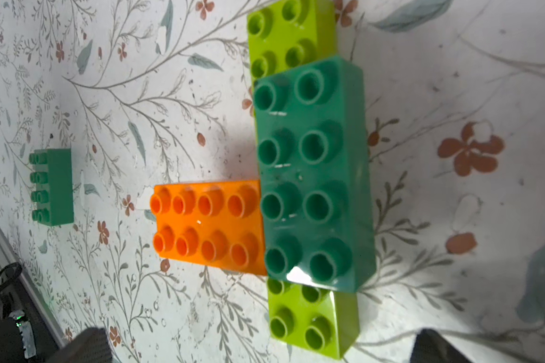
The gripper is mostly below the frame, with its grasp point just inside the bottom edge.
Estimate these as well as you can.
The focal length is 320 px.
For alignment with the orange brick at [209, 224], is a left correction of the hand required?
Yes
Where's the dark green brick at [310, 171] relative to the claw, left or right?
Right.
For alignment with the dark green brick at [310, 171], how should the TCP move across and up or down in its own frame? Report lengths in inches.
Move the gripper 0.6 inches to the right and 1.6 inches up.
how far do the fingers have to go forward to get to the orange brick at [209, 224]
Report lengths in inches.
Roughly 1.9 inches.
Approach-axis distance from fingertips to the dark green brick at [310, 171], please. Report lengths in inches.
Something like 1.2 inches.
